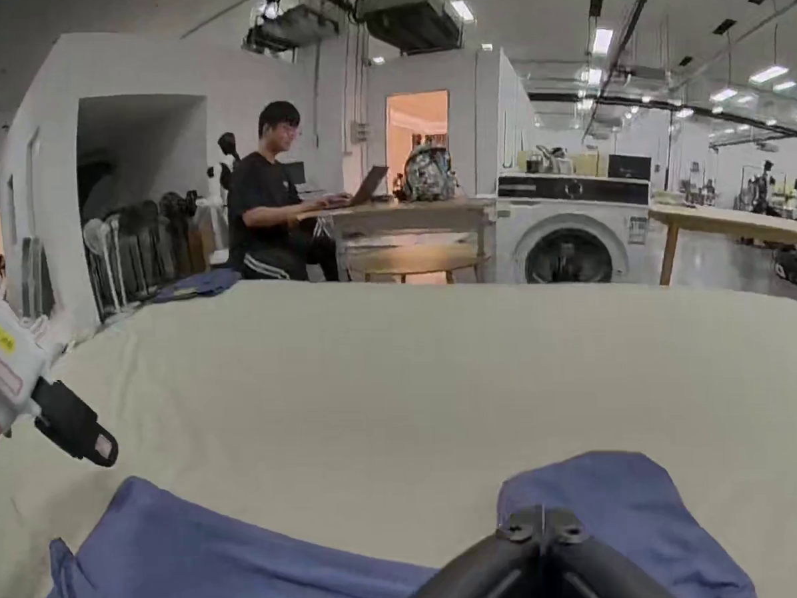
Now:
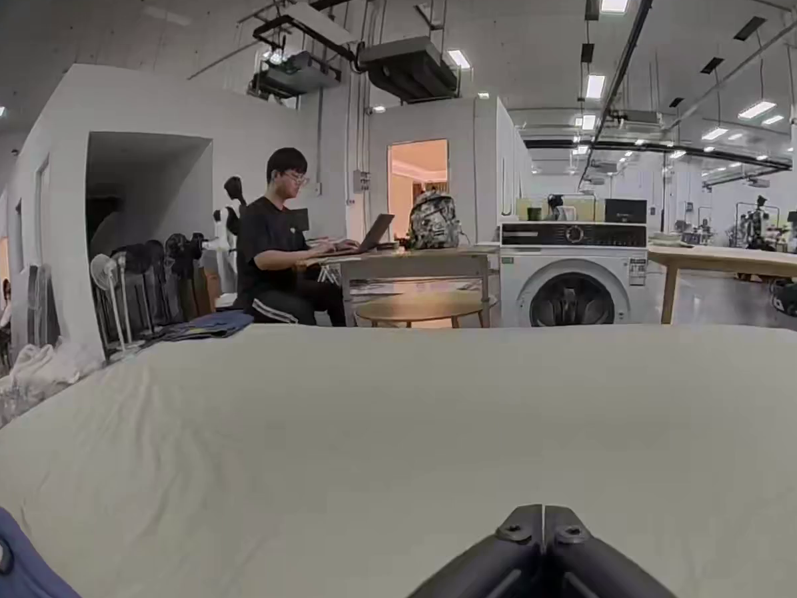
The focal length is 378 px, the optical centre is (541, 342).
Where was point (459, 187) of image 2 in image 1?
[459, 138]
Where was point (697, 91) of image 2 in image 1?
[708, 51]
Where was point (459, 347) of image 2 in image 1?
[455, 309]
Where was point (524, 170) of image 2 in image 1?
[527, 122]
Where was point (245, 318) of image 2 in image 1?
[234, 276]
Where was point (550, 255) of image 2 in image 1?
[548, 209]
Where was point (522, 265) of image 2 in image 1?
[518, 219]
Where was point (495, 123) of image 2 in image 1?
[498, 75]
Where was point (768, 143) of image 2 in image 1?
[779, 108]
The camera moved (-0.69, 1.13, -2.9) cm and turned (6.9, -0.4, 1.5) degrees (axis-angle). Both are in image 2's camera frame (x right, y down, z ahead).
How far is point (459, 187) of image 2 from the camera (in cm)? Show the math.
Match in image 1: (459, 138)
Lens distortion: too large to triangulate
Depth ~ 599.8 cm
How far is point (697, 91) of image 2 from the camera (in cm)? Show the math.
Match in image 1: (708, 51)
Lens distortion: too large to triangulate
Depth ~ 722.0 cm
